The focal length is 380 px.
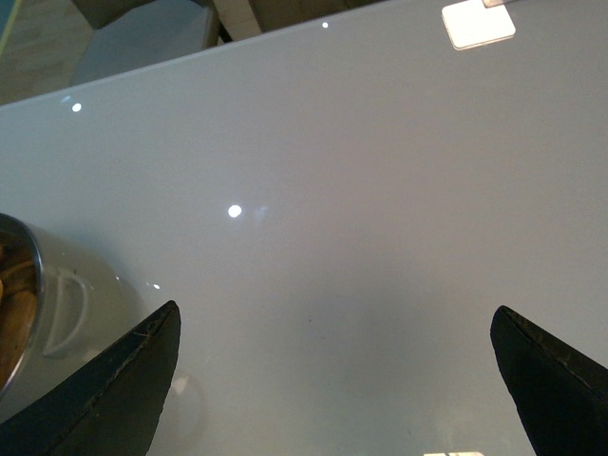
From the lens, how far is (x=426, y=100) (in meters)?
0.519

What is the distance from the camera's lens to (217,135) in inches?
22.52

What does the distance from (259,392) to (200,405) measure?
6.6 cm

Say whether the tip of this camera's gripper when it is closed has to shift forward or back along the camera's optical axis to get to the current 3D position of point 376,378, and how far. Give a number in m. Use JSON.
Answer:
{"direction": "forward", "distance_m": 0.278}

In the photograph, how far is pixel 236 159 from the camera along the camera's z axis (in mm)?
542

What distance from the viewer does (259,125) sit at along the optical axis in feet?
1.845

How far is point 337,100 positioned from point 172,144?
0.261m

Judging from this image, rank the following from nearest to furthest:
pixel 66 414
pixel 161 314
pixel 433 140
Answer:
pixel 66 414
pixel 161 314
pixel 433 140

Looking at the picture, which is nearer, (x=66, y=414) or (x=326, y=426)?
(x=66, y=414)

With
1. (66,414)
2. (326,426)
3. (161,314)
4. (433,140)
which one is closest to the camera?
(66,414)

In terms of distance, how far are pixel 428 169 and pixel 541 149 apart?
133 millimetres

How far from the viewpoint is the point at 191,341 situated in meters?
0.434

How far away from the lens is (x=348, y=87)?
0.558 meters

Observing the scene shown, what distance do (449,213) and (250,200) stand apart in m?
0.250

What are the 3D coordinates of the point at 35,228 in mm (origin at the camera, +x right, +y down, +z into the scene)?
(-279, -4, 389)

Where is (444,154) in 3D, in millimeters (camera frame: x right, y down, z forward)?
(176, -98, 475)

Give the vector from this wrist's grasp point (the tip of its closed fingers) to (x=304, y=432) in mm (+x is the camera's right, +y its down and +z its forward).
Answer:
(-8, 176, 271)

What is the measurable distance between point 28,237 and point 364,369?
357mm

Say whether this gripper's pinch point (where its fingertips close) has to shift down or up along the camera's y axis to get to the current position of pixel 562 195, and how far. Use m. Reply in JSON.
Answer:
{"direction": "up", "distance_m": 0.064}

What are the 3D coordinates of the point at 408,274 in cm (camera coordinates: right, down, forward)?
(11.4, 4.6, 41.6)

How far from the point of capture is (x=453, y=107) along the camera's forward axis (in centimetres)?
50.4

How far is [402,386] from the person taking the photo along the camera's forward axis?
1.216 feet

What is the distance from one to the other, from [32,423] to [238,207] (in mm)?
447

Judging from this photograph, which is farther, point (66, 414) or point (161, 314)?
point (161, 314)

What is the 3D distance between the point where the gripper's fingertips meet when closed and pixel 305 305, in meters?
0.329

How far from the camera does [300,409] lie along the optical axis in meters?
0.381

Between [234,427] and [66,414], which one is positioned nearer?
[66,414]
